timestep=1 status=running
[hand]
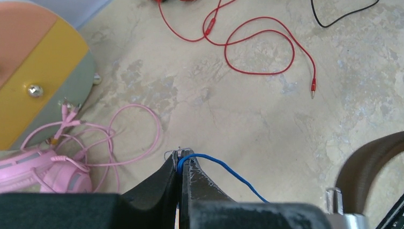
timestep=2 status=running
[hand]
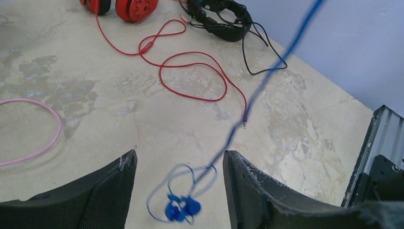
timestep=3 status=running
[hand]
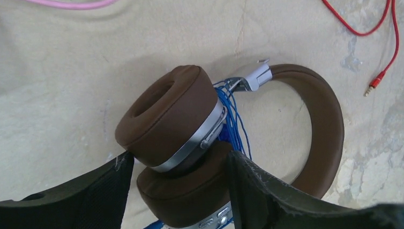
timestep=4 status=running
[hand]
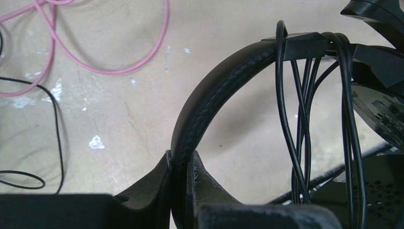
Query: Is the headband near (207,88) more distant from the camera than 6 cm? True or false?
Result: true
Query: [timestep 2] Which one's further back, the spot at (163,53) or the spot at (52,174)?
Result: spot at (163,53)
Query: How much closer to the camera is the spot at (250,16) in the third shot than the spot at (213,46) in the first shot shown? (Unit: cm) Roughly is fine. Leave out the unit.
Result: 26
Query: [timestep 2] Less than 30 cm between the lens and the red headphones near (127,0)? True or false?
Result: false
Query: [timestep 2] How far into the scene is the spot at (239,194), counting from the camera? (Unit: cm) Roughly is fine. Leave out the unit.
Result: 12
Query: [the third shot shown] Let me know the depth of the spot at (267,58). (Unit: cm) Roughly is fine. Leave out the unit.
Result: 24
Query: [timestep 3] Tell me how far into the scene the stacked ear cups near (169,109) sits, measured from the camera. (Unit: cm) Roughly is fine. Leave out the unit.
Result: 13
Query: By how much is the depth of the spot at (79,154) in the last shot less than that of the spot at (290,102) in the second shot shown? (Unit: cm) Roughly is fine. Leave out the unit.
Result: 24
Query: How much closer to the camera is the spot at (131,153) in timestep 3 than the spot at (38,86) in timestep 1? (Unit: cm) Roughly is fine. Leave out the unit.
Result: 21
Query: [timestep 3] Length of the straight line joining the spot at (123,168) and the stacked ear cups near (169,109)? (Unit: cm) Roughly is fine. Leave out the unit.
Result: 4
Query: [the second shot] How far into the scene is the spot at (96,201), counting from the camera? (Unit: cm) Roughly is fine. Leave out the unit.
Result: 9
